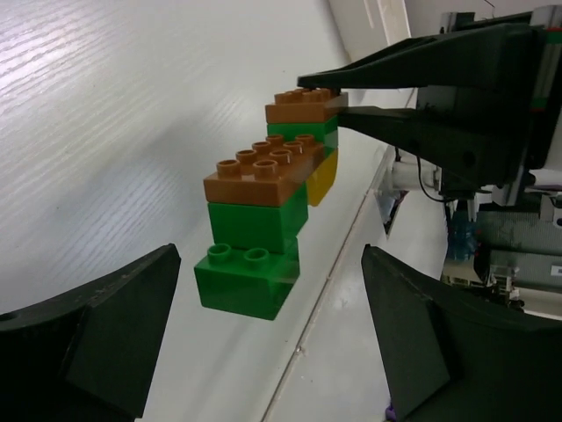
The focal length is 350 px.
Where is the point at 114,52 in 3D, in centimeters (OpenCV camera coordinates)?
(-10.4, -9.7, 20.9)

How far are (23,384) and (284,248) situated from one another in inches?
3.30

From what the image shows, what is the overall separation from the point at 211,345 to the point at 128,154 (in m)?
0.169

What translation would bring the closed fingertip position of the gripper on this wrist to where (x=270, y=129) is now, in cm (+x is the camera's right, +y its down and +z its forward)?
(-0.1, -6.1, 3.2)

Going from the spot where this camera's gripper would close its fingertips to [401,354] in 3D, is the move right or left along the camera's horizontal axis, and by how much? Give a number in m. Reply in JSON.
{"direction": "right", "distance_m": 0.042}

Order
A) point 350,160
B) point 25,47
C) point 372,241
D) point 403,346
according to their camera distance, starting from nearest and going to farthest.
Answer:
point 403,346
point 25,47
point 350,160
point 372,241

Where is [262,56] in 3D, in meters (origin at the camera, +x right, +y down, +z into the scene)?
(-0.020, -0.147, 0.326)

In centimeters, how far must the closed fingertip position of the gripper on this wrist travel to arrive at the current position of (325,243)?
30.3

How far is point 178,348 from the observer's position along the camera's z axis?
0.855 ft

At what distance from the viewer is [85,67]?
196 mm

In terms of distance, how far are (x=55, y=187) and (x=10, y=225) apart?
28 mm

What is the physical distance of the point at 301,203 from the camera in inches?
5.70

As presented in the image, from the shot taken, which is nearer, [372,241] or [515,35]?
[515,35]

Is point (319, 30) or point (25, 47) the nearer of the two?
point (25, 47)

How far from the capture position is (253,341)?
33.4 cm

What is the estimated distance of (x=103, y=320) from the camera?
0.294ft

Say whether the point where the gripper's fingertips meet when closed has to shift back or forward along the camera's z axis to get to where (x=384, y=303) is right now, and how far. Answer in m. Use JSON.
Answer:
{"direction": "back", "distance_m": 0.029}

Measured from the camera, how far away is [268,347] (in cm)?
35.5

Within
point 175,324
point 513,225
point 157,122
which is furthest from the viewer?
point 513,225

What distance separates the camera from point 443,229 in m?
1.092

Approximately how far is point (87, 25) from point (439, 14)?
0.718 m

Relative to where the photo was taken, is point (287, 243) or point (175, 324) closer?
point (287, 243)

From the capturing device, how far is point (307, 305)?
0.417 meters

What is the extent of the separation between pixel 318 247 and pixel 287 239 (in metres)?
0.305

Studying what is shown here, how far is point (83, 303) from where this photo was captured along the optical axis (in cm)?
8.6

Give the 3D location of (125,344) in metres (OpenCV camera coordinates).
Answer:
(-0.048, 0.040, 0.102)

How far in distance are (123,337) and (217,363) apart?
0.710 feet
